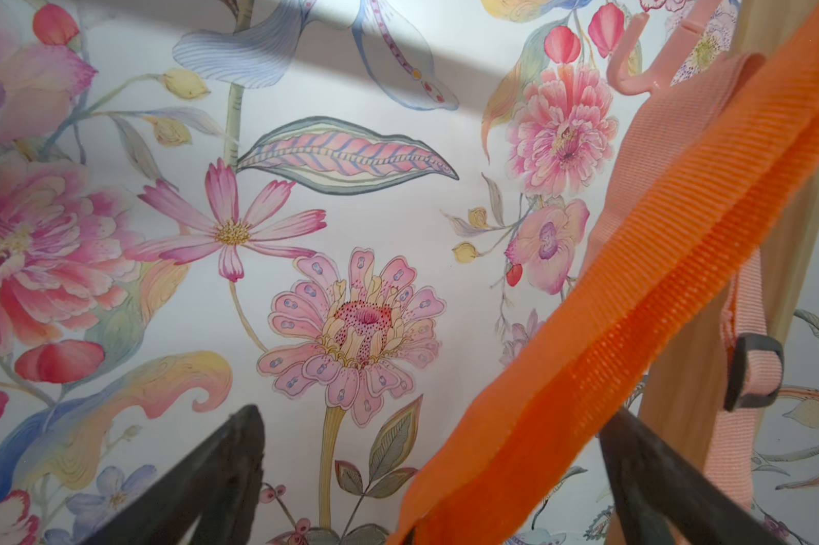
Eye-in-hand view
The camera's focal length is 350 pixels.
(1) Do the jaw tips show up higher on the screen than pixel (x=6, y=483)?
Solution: yes
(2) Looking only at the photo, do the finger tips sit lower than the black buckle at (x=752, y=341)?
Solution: yes
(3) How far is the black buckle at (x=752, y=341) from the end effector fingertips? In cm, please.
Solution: 12.4
